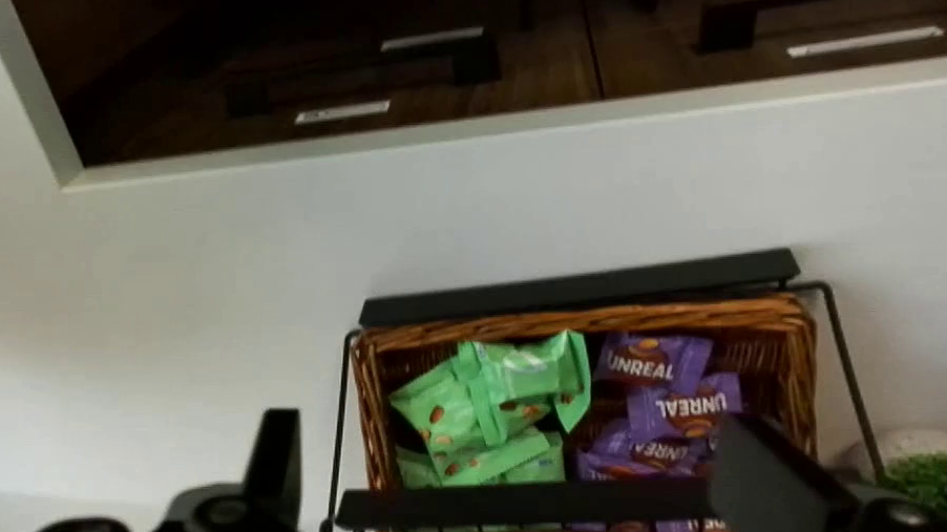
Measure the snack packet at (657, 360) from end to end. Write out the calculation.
Physical size ≈ 6.9 cm
Endpoints: (601, 352), (705, 367)
Size in pixels = √((705 − 601)² + (367 − 352)²) = 105 px
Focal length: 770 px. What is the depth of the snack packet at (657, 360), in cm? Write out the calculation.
Distance from the camera = focal length × physical size ÷ size in pixels = 770 × 6.9 ÷ 105 = 50.6 cm
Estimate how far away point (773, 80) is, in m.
0.47
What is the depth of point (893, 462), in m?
0.55
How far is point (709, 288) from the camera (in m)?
0.49
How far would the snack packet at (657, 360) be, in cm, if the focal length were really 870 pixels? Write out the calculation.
Distance from the camera = focal length × physical size ÷ size in pixels = 870 × 6.9 ÷ 105 = 57.2 cm
